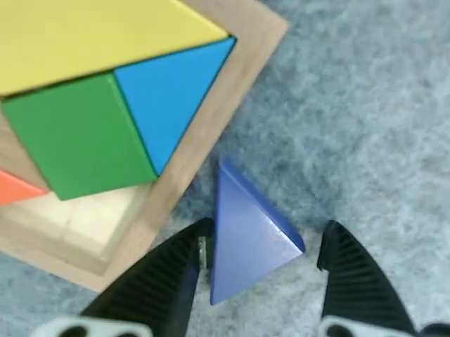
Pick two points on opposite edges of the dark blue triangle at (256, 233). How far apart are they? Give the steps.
Actual size ≈ 3.2 cm
Opposite edges: (215, 231), (300, 236)
Apparent size = √((300 − 215)² + (236 − 231)²) = 85 px
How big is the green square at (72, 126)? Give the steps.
Actual size ≈ 3.5 cm
Opposite edges: (55, 85), (100, 191)
Apparent size = √((100 − 55)² + (191 − 85)²) = 115 px
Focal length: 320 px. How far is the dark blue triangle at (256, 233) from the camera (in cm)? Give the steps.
Depth = focal length × actual size ÷ apparent size = 320 × 3.2 ÷ 85 = 12.0 cm
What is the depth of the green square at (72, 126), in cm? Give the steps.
Depth = focal length × actual size ÷ apparent size = 320 × 3.5 ÷ 115 = 9.7 cm
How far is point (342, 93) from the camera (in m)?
0.099
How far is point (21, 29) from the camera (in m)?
0.083
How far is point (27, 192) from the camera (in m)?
0.106
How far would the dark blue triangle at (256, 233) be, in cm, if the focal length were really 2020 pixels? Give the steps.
Depth = focal length × actual size ÷ apparent size = 2020 × 3.2 ÷ 85 = 76.0 cm
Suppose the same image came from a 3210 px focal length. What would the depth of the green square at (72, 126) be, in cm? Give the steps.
Depth = focal length × actual size ÷ apparent size = 3210 × 3.5 ÷ 115 = 97.7 cm
